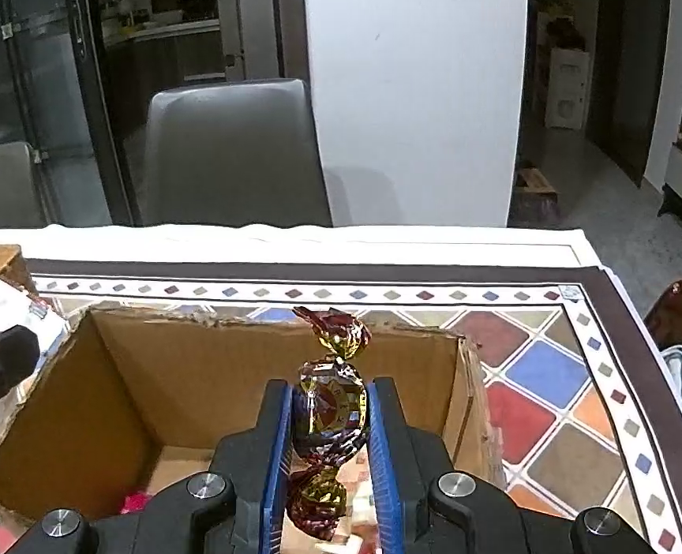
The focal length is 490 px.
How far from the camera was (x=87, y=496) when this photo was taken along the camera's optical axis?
26.2 centimetres

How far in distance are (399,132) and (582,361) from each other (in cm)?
103.8

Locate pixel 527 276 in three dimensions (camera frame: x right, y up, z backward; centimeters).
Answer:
(22.1, -0.1, -54.8)

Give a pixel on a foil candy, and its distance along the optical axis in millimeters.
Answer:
(331, 413), 113 millimeters

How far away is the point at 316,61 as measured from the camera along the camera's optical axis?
1.230 m

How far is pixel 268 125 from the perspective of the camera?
0.989 m

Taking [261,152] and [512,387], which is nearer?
[512,387]

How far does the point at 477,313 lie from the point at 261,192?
644 millimetres

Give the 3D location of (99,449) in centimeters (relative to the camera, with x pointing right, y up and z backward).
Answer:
(-16.0, -11.7, -28.3)

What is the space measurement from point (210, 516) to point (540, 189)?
6.414 ft

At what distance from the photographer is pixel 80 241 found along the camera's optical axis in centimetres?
65.6

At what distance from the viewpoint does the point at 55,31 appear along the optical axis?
130.6 cm

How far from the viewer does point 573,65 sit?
9.524ft

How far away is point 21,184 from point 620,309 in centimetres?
98.8

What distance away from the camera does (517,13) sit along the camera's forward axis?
1.103 m

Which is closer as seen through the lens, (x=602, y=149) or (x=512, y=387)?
(x=512, y=387)

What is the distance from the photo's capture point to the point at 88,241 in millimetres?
655

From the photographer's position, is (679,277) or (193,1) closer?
(679,277)
